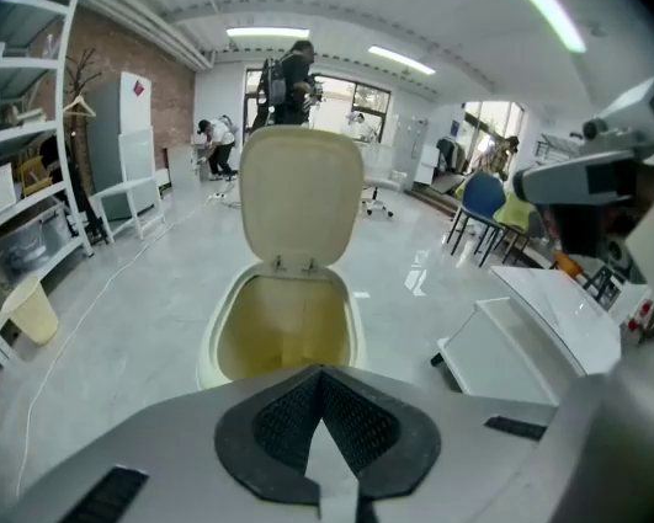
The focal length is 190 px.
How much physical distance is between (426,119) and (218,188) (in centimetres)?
506.6

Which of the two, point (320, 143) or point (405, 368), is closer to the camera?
point (320, 143)

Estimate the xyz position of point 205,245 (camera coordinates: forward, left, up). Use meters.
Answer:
(1.144, 0.842, 0.123)

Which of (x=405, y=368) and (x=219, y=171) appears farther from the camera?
(x=219, y=171)

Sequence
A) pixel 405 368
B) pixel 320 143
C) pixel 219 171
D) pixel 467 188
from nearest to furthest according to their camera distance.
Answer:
pixel 320 143, pixel 405 368, pixel 467 188, pixel 219 171

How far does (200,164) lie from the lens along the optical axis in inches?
123.15

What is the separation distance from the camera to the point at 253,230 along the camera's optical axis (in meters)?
0.305

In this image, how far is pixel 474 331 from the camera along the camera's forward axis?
487 mm

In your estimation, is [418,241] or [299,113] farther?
[418,241]

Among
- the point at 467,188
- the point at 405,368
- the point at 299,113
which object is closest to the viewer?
the point at 405,368

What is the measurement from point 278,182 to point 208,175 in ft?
14.537

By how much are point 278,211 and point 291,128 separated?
0.122m

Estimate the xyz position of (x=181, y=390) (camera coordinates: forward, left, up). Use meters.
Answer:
(0.405, 0.454, -0.400)

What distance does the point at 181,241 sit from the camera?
45.29 inches

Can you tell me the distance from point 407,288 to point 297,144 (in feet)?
3.346

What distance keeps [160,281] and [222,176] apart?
364.0cm

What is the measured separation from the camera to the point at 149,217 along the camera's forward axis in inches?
58.63

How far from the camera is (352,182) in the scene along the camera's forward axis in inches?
10.42

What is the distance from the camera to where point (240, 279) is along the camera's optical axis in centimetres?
30.8

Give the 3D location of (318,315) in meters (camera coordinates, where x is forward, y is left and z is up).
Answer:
(0.388, 0.018, -0.117)

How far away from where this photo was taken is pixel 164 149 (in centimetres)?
241.0

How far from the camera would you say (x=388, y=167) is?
2315mm

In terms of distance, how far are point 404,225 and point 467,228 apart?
1.506m
